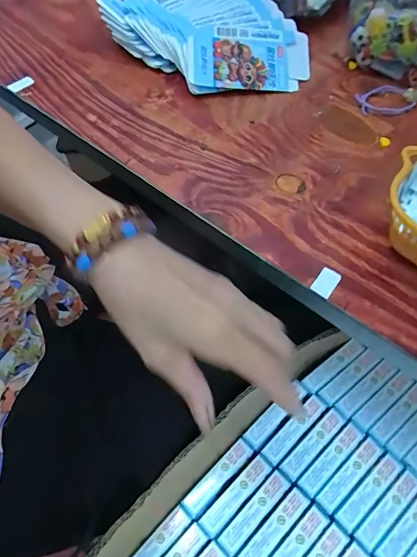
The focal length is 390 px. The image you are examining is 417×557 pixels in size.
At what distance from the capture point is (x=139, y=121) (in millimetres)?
453

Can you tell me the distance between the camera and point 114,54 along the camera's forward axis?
1.738ft

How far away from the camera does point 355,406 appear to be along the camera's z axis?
444mm

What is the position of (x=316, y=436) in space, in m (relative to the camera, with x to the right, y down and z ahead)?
(0.118, 0.174, 0.427)

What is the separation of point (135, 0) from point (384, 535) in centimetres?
66.7

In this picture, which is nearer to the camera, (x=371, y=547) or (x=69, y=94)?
(x=371, y=547)

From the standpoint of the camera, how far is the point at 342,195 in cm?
38.3

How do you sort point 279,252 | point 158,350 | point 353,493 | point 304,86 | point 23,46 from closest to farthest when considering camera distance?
1. point 158,350
2. point 279,252
3. point 353,493
4. point 304,86
5. point 23,46

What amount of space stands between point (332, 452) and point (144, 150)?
0.39 m

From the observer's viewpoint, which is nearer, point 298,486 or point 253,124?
point 298,486

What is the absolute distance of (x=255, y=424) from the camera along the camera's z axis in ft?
1.44

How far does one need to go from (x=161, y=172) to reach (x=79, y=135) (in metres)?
0.11

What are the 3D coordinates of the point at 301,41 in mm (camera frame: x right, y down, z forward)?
(115, -294, 492)

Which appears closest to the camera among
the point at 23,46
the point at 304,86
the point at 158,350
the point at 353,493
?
the point at 158,350

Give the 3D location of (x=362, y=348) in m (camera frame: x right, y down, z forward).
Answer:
(0.189, 0.086, 0.478)

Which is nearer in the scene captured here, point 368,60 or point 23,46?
point 368,60

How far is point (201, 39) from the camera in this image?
470mm

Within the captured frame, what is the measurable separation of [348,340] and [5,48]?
59.1cm

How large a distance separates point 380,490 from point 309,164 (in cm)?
34.6

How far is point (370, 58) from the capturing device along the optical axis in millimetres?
473

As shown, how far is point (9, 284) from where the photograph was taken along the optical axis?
1.036ft

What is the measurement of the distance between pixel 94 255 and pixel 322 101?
35.1cm

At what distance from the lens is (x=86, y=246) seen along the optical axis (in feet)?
0.75
